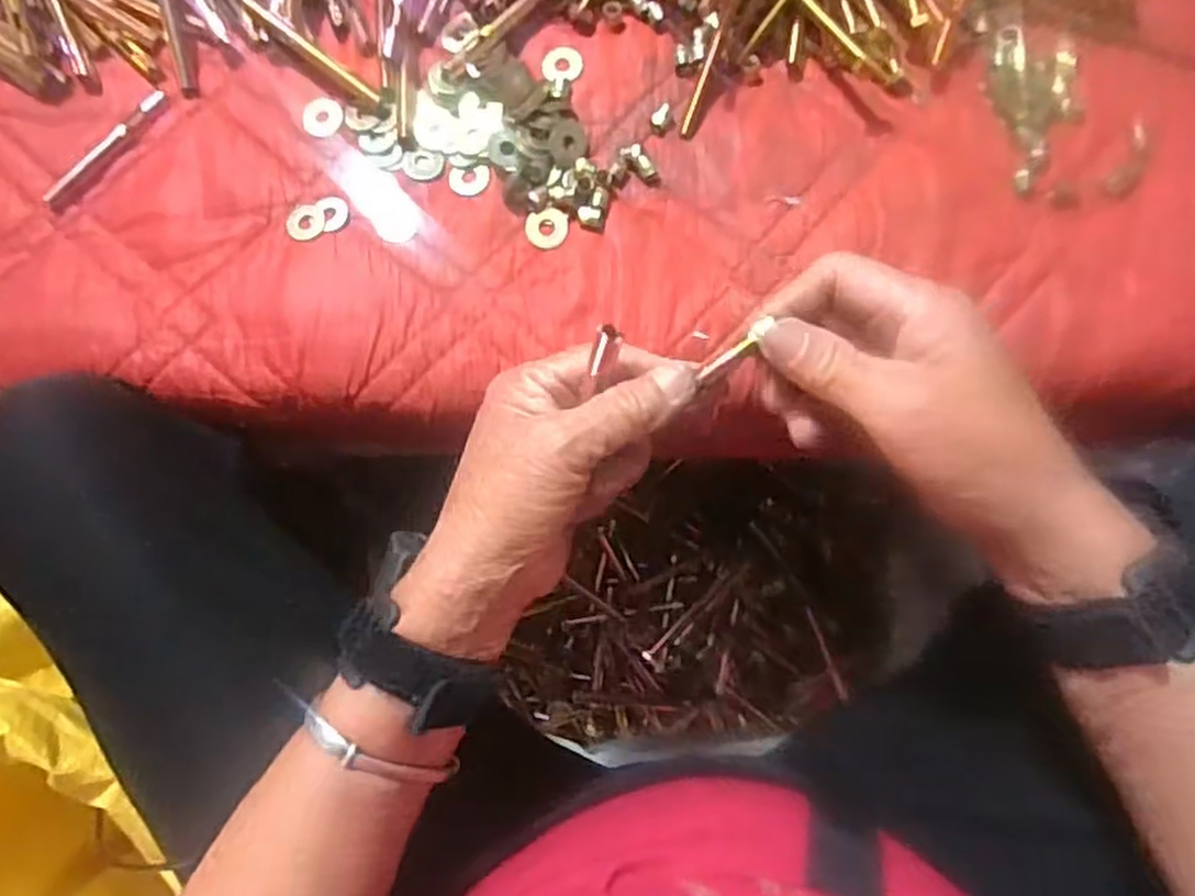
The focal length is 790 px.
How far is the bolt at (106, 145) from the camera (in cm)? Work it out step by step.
Edge pixels: (47, 205), (166, 93)
True span ≈ 9.1 cm
Span in the image = sqrt((166 - 47)^2 + (205 - 93)^2) = 163 px
Distance = focal length * true span / span in the image = 790 * 9.1 / 163 = 44.1 cm
